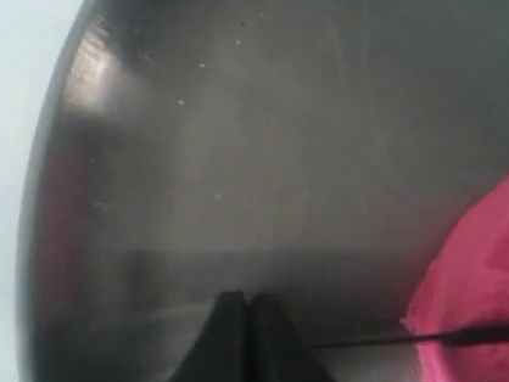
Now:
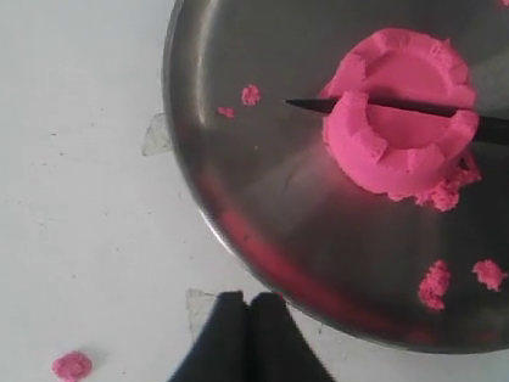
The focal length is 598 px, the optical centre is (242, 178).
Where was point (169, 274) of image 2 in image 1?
out of view
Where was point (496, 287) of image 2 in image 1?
out of view
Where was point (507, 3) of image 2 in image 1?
out of view
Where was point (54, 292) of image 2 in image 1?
out of view
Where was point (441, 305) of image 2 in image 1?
out of view
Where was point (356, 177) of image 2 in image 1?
out of view
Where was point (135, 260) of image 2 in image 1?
out of view
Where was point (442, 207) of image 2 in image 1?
out of view
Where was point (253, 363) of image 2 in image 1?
on the gripper
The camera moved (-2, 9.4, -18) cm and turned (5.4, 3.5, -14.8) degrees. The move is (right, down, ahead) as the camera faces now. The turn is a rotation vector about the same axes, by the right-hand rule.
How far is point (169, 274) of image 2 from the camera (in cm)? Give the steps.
In image 1: out of view, so can't triangulate
Depth: about 28.0 cm
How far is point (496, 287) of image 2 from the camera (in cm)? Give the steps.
In image 1: out of view, so can't triangulate
Depth: about 28.4 cm
